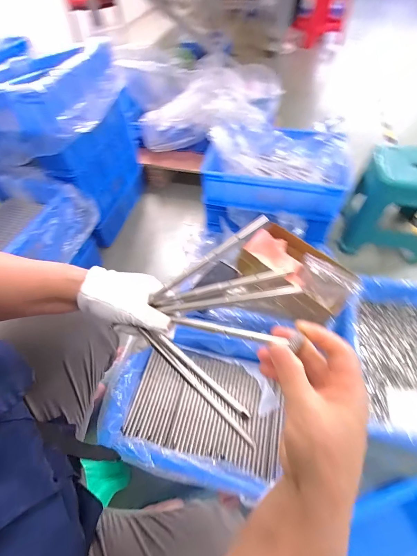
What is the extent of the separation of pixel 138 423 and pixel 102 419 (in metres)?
0.13

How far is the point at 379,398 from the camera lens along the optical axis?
673 millimetres

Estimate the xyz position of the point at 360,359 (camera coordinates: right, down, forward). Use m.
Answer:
(0.411, 0.220, 0.730)

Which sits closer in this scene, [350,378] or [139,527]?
[350,378]

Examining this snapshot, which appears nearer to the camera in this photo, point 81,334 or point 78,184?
point 81,334

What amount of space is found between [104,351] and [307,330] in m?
0.34

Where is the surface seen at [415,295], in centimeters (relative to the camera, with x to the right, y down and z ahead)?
(58.7, 4.9, 76.6)

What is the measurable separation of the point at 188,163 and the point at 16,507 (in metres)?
1.20

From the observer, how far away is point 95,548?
1.002ft

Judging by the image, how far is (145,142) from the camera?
1.16 m

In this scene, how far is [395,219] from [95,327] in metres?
1.16

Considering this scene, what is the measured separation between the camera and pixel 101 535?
12.58 inches

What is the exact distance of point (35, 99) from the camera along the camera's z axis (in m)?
0.61

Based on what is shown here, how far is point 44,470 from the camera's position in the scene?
23.1cm

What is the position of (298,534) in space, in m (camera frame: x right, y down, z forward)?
(0.058, 0.166, 0.175)

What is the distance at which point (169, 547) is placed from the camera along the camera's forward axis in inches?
11.12

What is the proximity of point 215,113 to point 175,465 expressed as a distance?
114.0 cm

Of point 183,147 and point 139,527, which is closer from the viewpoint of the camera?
point 139,527

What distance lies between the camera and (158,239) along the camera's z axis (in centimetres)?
116.9

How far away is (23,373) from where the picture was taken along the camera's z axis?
0.755ft

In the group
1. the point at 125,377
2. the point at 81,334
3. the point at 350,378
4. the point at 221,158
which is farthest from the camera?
the point at 221,158

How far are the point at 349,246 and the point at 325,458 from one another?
94.8 centimetres

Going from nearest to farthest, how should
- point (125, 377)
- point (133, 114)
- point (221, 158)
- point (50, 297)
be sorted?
1. point (50, 297)
2. point (125, 377)
3. point (221, 158)
4. point (133, 114)
